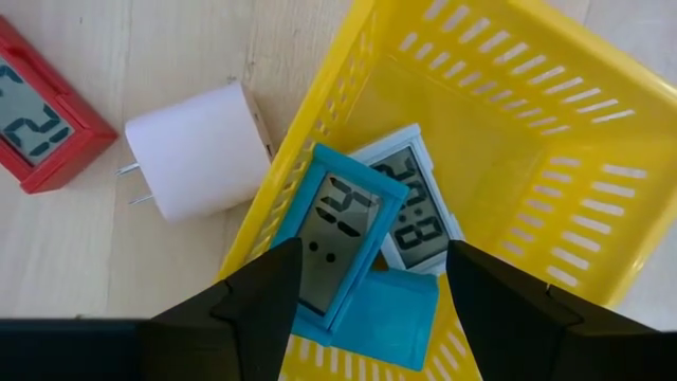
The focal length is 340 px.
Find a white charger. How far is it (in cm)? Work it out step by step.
Position in the image: (196, 148)
Opposite edges: (179, 104), (220, 210)
Apparent span = √((220 - 179)² + (210 - 104)²) = 114 px
Physical span ≈ 3.9 cm
Distance = focal length × physical span / apparent span = 340 × 3.9 / 114 = 11.6 cm
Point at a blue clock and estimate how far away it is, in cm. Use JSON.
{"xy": [339, 238], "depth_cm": 11.8}
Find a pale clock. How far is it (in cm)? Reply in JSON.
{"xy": [413, 217], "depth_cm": 13.7}
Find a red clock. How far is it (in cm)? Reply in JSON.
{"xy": [37, 116], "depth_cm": 12.5}
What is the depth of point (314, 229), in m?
0.118
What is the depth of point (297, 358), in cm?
13.5
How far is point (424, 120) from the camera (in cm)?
14.7
